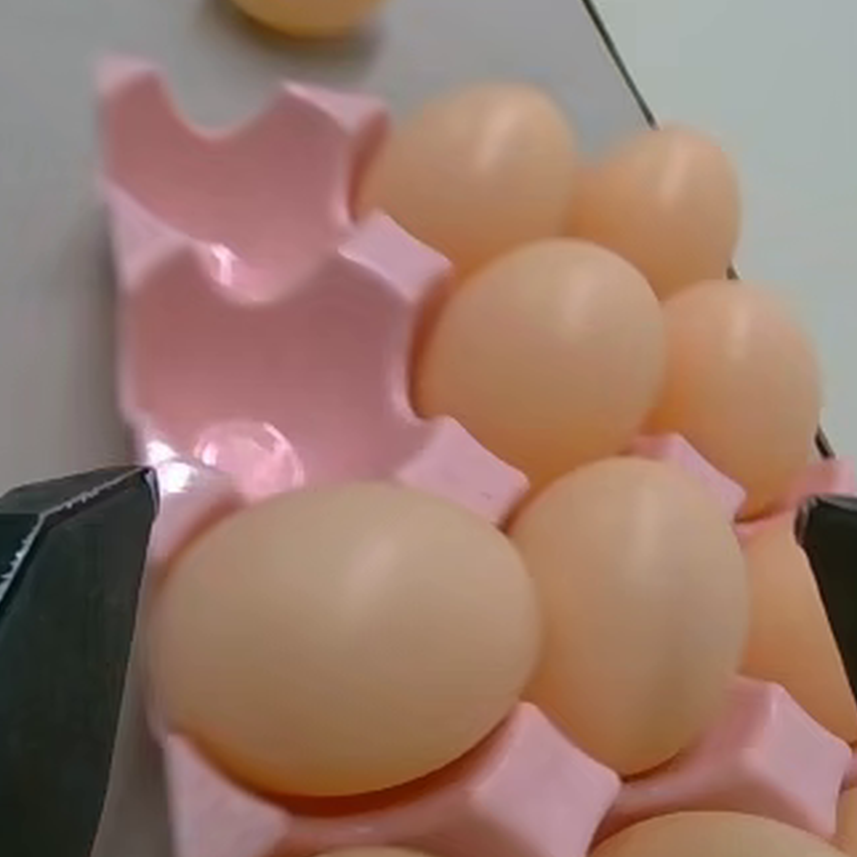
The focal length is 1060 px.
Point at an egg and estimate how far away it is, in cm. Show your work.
Position in the image: (626, 544)
Opposite edges: (618, 458), (650, 768)
Size in the image = sqrt((650 - 618)**2 + (768 - 458)**2) = 312 px
Real size ~ 4.2 cm
Depth = focal length * real size / size in the image = 1060 * 4.2 / 312 = 14.3 cm
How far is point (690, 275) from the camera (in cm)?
21.1
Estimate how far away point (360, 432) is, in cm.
16.3
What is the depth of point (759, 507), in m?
0.185
